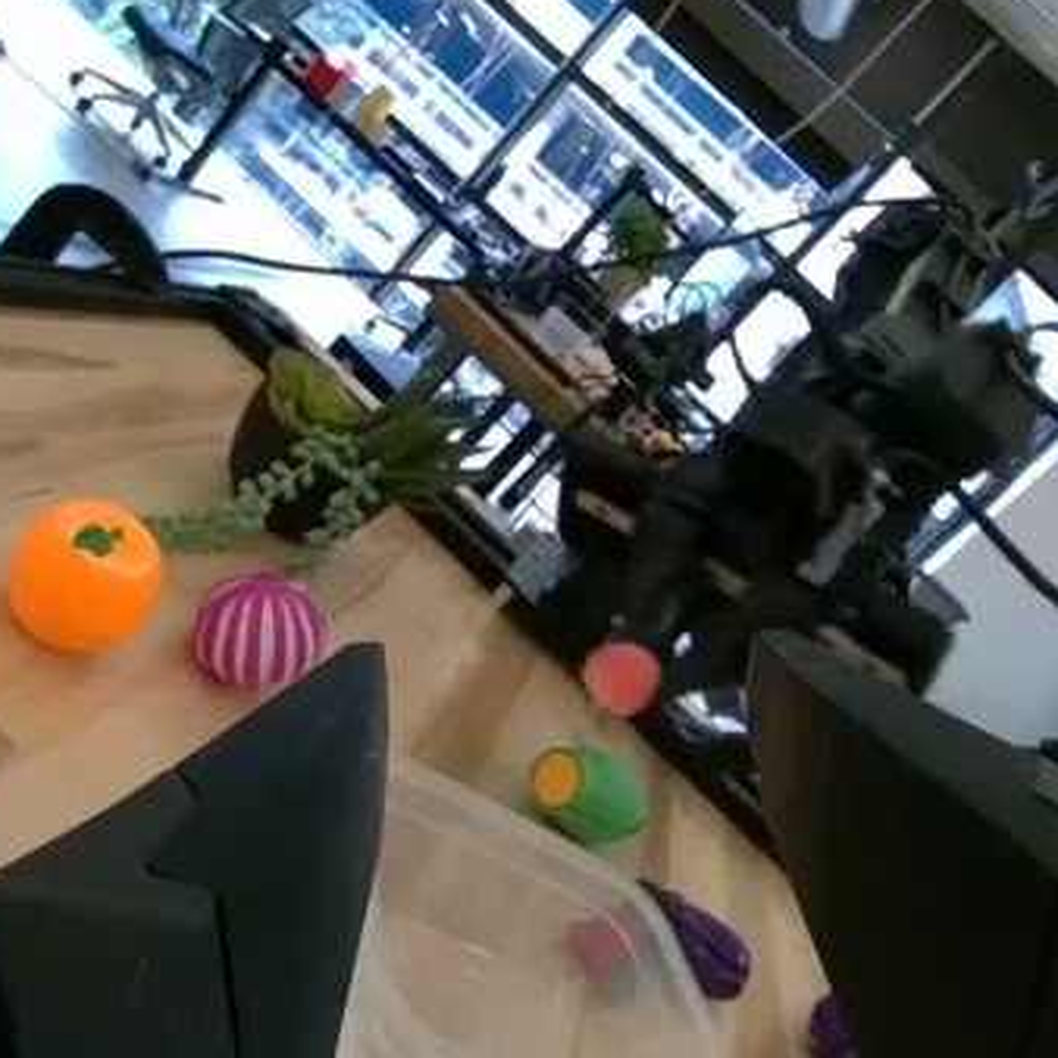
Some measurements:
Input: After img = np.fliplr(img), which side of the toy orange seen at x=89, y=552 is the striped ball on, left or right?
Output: left
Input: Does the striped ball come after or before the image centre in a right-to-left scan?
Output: after
